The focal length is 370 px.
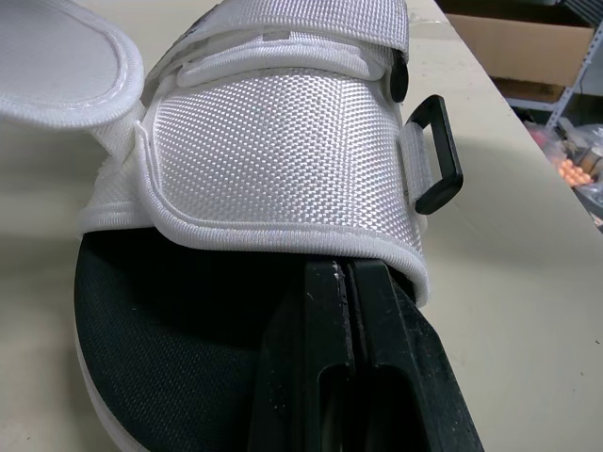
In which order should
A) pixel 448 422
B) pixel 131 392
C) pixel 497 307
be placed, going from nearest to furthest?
pixel 448 422 < pixel 131 392 < pixel 497 307

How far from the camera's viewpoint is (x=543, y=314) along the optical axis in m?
0.118

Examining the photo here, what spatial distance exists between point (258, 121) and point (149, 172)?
3.3 cm

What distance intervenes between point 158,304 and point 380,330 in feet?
0.226

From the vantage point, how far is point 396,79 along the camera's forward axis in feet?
0.386

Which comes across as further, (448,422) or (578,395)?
(578,395)

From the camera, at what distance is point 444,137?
0.323 feet

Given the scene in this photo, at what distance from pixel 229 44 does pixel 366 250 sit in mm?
76

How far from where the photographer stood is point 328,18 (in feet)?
0.348

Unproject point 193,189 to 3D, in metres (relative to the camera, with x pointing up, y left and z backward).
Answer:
(0.009, 0.027, -0.093)

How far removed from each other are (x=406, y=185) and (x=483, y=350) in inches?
2.10

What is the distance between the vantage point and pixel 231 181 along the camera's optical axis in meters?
0.090

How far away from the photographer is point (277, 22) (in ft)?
0.347

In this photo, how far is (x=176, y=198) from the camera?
9.4 cm

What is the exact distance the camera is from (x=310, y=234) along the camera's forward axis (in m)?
0.078

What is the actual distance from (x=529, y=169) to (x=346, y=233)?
0.143 metres

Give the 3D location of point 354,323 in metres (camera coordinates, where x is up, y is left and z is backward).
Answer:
(-0.016, -0.009, -0.063)

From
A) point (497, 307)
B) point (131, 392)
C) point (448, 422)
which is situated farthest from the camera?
point (497, 307)

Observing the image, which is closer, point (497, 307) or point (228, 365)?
point (228, 365)

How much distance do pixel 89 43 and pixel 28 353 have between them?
91mm

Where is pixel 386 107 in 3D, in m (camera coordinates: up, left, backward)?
(0.038, -0.027, -0.116)

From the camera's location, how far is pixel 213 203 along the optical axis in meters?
0.089

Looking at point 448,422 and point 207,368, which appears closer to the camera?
point 448,422
